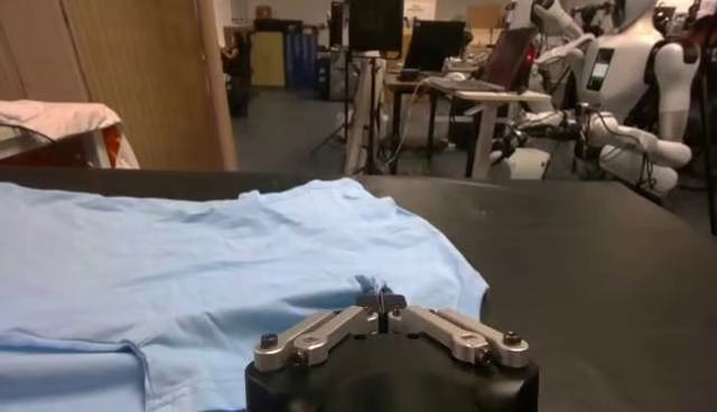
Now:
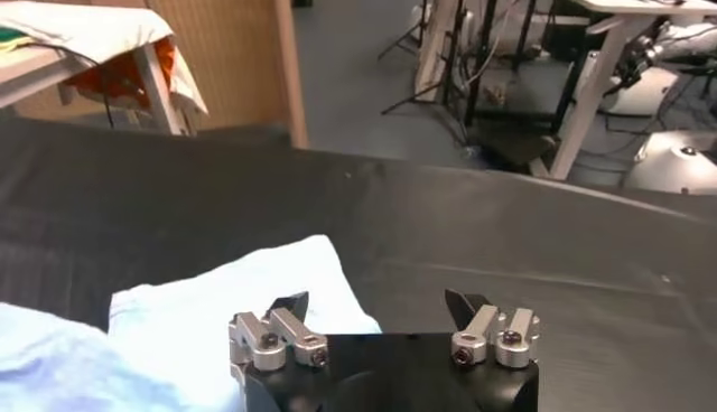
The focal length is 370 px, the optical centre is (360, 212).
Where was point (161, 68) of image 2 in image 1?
[107, 151]
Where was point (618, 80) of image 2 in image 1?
[500, 153]
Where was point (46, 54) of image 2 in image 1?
[4, 131]
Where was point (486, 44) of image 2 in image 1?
[397, 134]
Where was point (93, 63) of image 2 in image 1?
[48, 139]
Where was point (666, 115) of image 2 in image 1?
[550, 185]
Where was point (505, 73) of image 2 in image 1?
[421, 161]
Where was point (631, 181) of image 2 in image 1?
hidden
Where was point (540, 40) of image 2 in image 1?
[446, 135]
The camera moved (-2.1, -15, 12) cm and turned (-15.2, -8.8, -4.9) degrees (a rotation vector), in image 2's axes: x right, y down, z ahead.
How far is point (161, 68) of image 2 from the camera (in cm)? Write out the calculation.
Match in image 1: (107, 151)
Lens distortion: small
Without the rotation = (107, 151) rotated by (15.2, 8.8, 4.9) degrees = (176, 34)
Disparity in y = 34 - 68 = -34 px
Pixels from centre = 34 - 212 = -178 px
Depth = (focal length × move down - pixels from centre × move ahead) / disparity = (370 × (-15) - (-178) × 12) / (-34) = (-5550 - (-2136)) / (-34) = -3414 / (-34) = 100.4 cm
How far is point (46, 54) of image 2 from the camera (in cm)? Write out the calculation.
Match in image 1: (4, 131)
Lens distortion: small
Without the rotation = (4, 131) rotated by (15.2, 8.8, 4.9) degrees = (83, 9)
Disparity in y = 9 - 54 = -45 px
Pixels from centre = 9 - 212 = -203 px
Depth = (focal length × move down - pixels from centre × move ahead) / disparity = (370 × (-15) - (-203) × 12) / (-45) = (-5550 - (-2436)) / (-45) = -3114 / (-45) = 69.2 cm
